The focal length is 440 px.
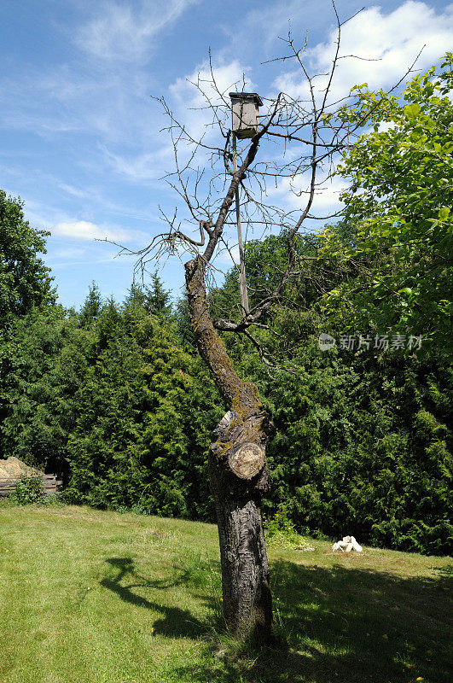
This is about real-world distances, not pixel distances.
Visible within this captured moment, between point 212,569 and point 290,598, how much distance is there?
4.14 feet

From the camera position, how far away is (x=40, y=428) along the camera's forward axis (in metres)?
15.3

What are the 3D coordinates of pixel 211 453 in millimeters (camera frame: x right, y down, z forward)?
(-136, 996, 3926)

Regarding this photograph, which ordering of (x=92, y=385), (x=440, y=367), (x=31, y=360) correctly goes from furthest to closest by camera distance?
(x=31, y=360) → (x=92, y=385) → (x=440, y=367)

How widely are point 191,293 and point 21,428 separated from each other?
15451 mm

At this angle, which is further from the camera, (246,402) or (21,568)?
(21,568)

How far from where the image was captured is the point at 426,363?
10.0m

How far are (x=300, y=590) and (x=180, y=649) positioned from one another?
8.67 ft

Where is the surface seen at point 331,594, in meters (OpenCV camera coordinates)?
(1.46, 3.52, 6.15)

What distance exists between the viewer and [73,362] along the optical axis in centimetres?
1523

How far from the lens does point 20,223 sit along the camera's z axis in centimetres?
2084

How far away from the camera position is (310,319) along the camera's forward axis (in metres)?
6.29

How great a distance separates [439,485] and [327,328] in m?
4.47

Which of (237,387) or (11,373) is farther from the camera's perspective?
(11,373)

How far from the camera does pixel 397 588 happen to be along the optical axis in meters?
6.72

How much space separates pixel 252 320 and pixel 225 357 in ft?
1.62

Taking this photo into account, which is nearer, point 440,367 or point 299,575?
point 299,575

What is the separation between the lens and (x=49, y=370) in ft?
58.0

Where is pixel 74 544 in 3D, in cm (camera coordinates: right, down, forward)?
(-272, 363, 793)

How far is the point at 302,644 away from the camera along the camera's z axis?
162 inches

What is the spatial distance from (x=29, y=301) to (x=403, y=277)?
20661mm

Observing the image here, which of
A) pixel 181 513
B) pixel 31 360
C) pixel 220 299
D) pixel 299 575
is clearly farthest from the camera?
pixel 31 360

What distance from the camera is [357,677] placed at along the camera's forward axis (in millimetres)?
3594
